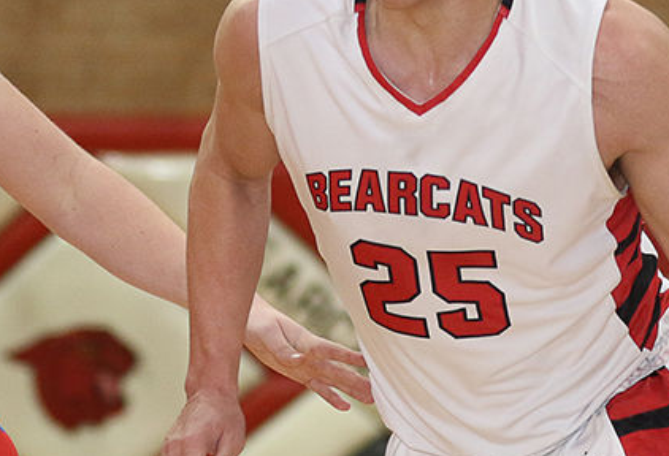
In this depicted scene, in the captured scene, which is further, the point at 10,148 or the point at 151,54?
the point at 151,54

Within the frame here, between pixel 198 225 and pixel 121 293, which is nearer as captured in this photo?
pixel 198 225

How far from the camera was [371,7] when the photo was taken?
6247 mm

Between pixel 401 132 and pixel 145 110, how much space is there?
30.3 feet

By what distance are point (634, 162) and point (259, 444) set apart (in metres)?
7.84

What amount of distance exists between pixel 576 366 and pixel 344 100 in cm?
58

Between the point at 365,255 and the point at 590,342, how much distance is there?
0.40 m

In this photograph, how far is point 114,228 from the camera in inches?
273

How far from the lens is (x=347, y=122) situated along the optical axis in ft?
20.0

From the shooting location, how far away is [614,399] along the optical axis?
6072 millimetres

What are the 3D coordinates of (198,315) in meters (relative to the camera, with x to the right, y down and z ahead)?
(-0.24, 0.15, 6.49)

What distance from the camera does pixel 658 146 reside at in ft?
19.0

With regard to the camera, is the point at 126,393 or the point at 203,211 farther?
the point at 126,393

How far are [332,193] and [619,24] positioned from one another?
595 mm

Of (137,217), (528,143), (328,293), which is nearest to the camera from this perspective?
(528,143)

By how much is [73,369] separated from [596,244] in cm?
782

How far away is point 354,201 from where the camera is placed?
610cm

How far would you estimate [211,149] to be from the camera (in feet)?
21.6

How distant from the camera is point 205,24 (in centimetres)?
1523

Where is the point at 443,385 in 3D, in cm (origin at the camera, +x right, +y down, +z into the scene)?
(18, 26, 617)

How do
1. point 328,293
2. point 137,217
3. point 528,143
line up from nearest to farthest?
point 528,143 < point 137,217 < point 328,293

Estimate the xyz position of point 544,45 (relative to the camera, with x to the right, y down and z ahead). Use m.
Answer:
(0.33, -0.29, 5.90)

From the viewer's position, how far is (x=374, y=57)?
6143 mm
